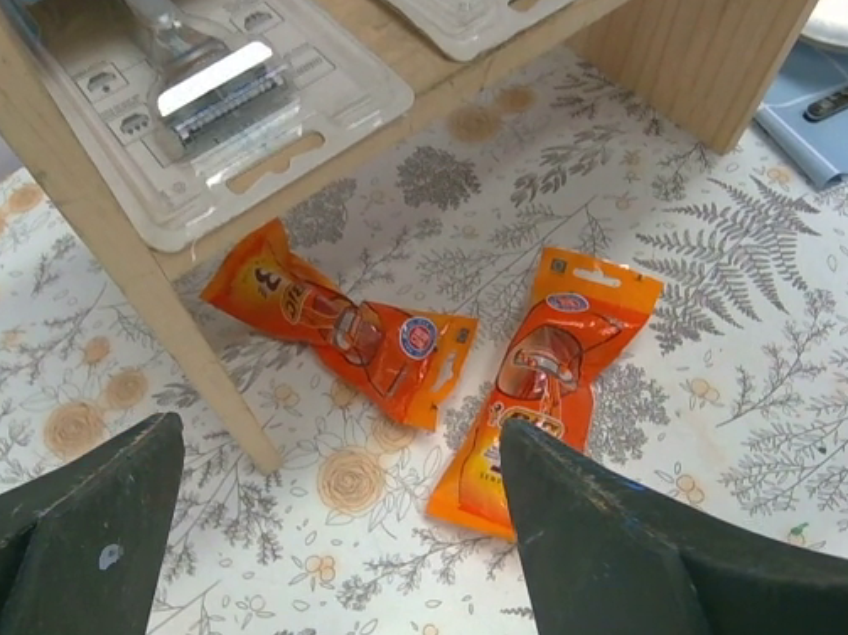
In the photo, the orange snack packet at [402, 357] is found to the right of the gripper.
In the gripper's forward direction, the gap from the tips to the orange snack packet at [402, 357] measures 16.2 centimetres.
